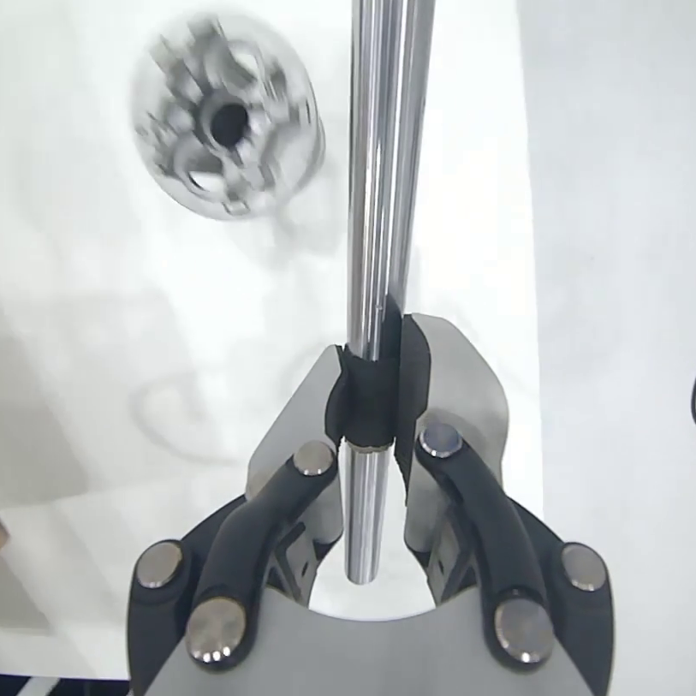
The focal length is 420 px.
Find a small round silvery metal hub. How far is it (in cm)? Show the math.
Pixel: (224, 110)
Opposite edges: (136, 139), (313, 92)
Size in the image = √((313 − 136)² + (139 − 92)²) = 183 px
Real size ≈ 5.5 cm
Distance = focal length × real size / size in the image = 420 × 5.5 / 183 = 12.6 cm
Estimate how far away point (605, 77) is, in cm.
65.0
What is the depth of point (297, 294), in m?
0.197
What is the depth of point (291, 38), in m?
0.164
